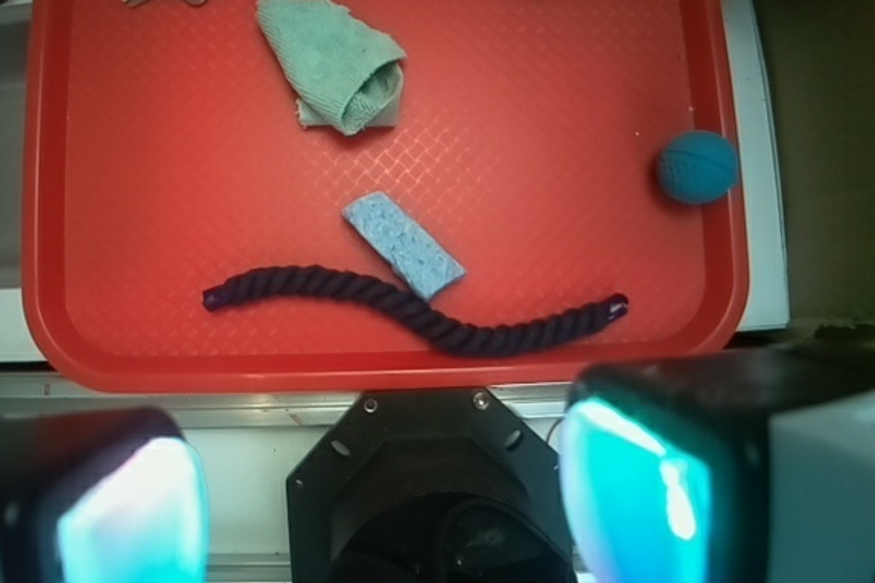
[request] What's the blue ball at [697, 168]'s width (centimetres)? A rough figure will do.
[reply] 5 centimetres.
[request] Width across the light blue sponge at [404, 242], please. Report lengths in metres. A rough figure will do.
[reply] 0.03 metres.
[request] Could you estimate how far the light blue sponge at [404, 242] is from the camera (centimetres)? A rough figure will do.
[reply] 30 centimetres.
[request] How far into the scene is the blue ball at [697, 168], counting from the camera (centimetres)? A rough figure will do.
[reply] 29 centimetres.
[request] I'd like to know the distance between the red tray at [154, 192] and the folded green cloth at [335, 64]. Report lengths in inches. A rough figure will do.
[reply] 5 inches.
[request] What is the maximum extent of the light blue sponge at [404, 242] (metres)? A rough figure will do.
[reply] 0.07 metres.
